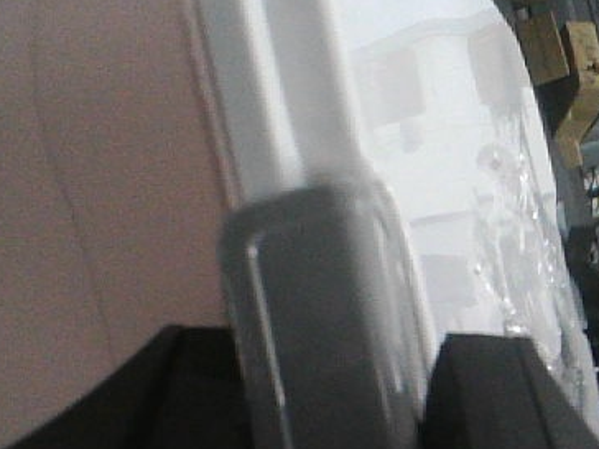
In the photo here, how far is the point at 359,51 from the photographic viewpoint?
0.462ft

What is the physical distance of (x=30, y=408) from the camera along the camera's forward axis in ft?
0.46

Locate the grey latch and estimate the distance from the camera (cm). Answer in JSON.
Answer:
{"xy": [316, 349], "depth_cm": 9.2}

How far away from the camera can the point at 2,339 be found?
0.14 metres

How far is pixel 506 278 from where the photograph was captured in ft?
0.72

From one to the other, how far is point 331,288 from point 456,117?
0.12m

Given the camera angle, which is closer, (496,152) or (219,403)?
(219,403)

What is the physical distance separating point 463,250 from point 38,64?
0.11 meters

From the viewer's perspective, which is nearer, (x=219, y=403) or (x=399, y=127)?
(x=219, y=403)

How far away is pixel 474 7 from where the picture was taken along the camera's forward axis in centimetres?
26.0

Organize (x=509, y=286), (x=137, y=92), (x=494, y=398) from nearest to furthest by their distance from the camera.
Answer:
1. (x=494, y=398)
2. (x=137, y=92)
3. (x=509, y=286)

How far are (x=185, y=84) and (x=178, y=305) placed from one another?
3.3 centimetres

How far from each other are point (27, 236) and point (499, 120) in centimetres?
16.1

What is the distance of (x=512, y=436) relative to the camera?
0.09 metres

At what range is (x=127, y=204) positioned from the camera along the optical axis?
0.12m

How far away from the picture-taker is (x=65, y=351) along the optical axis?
13.5 cm

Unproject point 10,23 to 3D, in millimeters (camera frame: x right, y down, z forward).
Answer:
(-47, -33, 134)

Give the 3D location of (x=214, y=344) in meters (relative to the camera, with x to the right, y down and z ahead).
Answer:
(-0.011, 0.015, 0.105)
